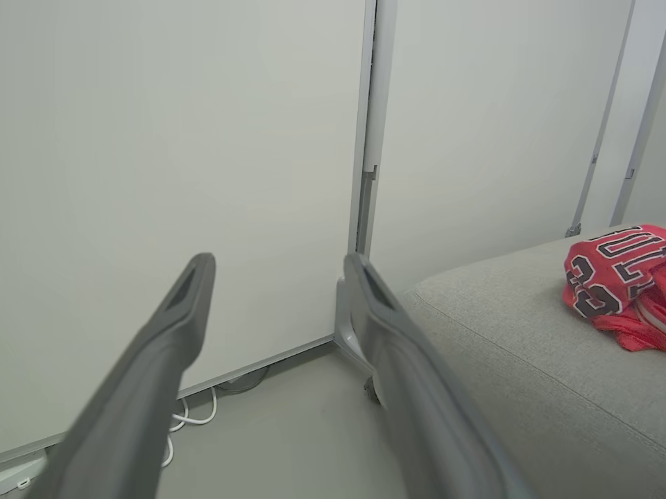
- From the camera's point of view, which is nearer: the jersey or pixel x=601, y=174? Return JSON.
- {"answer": "jersey"}
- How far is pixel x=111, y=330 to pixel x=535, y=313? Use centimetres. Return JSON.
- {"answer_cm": 66.9}
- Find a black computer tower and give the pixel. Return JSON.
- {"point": null}
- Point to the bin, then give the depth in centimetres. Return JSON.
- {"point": null, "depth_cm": null}
